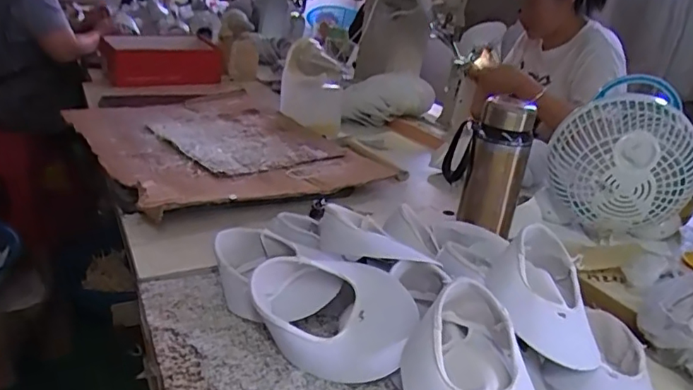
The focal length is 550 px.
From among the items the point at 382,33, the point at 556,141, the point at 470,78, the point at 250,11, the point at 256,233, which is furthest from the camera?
the point at 250,11

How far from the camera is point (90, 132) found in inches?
41.85

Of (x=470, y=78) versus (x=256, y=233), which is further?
(x=470, y=78)

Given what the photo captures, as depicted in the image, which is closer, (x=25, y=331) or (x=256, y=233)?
(x=256, y=233)

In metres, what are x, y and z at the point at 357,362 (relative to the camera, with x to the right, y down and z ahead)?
(0.010, 0.154, 0.505)

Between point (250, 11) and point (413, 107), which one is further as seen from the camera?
point (250, 11)

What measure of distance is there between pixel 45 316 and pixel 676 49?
2.40 meters

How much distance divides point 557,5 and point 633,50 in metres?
1.12

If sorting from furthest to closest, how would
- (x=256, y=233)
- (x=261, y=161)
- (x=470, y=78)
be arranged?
(x=470, y=78), (x=261, y=161), (x=256, y=233)

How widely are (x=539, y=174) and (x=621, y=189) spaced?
291mm

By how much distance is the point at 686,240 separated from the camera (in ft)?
3.19

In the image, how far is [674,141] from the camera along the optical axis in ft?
2.56

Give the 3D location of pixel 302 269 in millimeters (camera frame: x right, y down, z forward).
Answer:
(-44, 75, 555)

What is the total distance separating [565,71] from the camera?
1.43 metres

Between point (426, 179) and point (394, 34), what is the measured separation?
0.67m

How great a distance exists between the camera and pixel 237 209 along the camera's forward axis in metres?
0.85

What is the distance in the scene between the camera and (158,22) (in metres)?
2.32

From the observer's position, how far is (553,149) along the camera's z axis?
905 mm

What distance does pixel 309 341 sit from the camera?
1.663 feet

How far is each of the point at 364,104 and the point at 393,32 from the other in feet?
0.95

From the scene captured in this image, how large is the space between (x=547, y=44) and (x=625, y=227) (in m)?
0.91

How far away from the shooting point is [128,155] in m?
0.97

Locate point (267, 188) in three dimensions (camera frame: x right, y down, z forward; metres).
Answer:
(-0.123, -0.009, 0.854)
